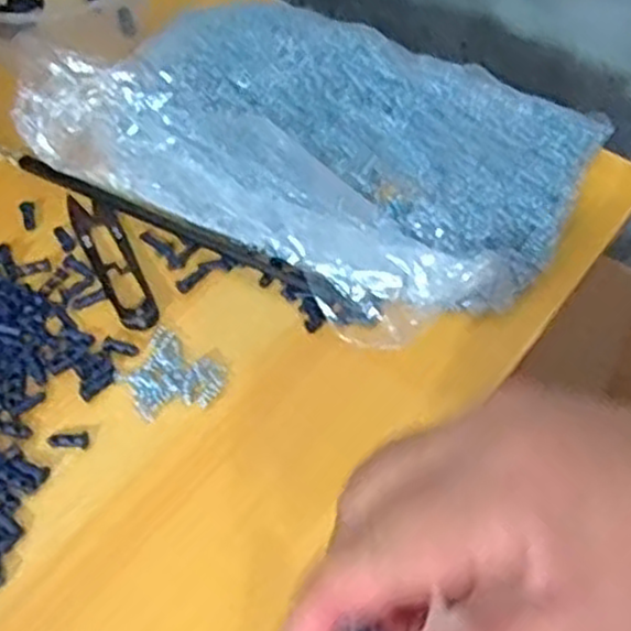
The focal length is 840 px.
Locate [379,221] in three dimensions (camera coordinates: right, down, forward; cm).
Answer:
(3.1, -4.5, 40.2)

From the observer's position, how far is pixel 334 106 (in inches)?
17.52

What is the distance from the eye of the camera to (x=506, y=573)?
18.6 cm

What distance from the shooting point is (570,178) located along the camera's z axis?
0.42m

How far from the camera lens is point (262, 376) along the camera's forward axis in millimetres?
370

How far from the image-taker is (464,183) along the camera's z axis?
41.5 cm

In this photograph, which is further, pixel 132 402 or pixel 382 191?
pixel 382 191

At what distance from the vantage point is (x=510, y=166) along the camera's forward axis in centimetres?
41.9

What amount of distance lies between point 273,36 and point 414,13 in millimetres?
475

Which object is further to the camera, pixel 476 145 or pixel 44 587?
pixel 476 145

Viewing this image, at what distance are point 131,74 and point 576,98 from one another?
54.5 cm

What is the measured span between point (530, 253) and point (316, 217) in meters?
0.10

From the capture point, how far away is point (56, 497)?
338mm

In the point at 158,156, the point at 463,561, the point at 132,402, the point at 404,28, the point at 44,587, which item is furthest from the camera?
the point at 404,28

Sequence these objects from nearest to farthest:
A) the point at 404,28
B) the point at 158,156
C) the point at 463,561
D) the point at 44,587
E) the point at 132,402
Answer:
1. the point at 463,561
2. the point at 44,587
3. the point at 132,402
4. the point at 158,156
5. the point at 404,28

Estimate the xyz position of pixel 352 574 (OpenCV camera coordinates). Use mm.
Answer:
(9, 60, 198)

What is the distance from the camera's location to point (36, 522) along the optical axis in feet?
1.09

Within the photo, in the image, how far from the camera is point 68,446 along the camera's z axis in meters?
0.35

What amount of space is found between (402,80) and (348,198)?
87 mm

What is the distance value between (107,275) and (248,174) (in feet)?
0.27

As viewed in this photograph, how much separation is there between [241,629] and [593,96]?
0.67m

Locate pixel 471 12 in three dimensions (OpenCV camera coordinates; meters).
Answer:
(0.159, -0.309, 0.836)

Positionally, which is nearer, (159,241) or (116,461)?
(116,461)
